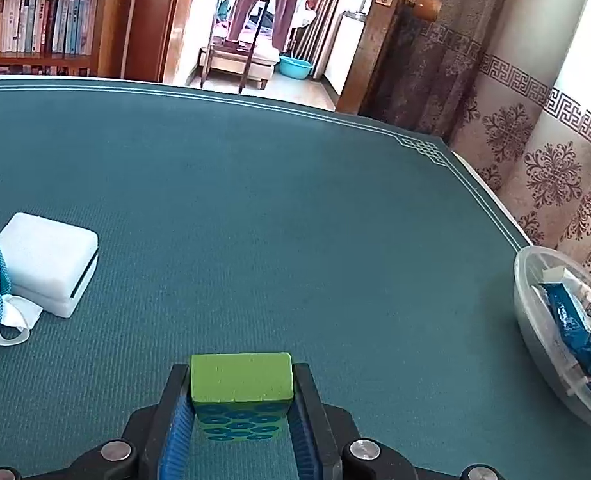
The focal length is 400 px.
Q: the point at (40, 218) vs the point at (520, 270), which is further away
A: The point at (520, 270)
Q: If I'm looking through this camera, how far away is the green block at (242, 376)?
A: 10.4 cm
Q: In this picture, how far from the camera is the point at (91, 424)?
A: 14.9 cm
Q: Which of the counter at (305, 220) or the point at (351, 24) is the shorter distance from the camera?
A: The counter at (305, 220)
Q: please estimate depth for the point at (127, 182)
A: 29.4 cm
